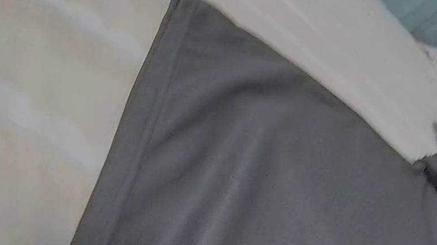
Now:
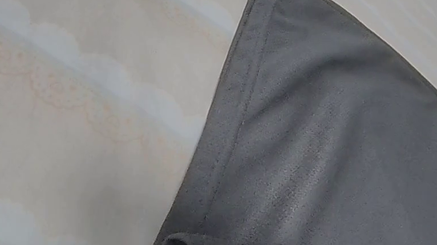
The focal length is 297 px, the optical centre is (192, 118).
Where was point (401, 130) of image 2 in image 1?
[318, 148]
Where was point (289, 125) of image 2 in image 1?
[198, 149]
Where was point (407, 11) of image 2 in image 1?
[324, 36]
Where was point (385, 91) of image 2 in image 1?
[300, 112]
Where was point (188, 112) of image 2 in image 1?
[91, 140]
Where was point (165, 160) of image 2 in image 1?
[65, 190]
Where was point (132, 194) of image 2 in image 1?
[30, 225]
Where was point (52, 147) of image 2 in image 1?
out of view
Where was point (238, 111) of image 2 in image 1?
[143, 137]
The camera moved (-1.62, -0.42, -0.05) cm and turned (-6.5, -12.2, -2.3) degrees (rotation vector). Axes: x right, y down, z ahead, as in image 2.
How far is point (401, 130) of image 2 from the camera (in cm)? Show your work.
Same point in image 1: (318, 148)
Lens distortion: too large to triangulate
Depth ≈ 19.8 cm
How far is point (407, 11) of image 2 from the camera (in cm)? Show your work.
Same point in image 1: (324, 36)
Lens distortion: too large to triangulate
Depth ≈ 32.6 cm
